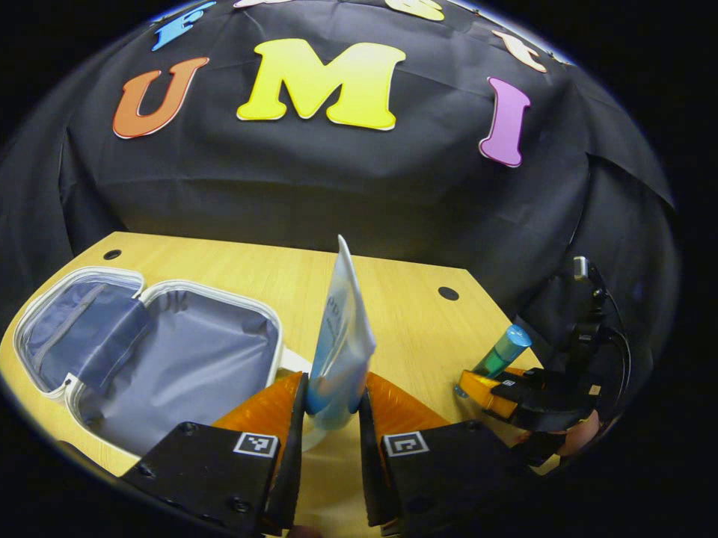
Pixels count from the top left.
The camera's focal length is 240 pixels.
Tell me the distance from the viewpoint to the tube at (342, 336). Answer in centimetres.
9.4 cm
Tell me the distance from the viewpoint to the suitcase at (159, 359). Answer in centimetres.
19.9 cm
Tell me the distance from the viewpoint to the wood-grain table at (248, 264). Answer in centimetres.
46.5 cm
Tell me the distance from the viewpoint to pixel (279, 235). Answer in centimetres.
52.8 cm
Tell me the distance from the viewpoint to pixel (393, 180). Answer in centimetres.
47.8 cm
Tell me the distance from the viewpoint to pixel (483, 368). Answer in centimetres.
25.3 cm
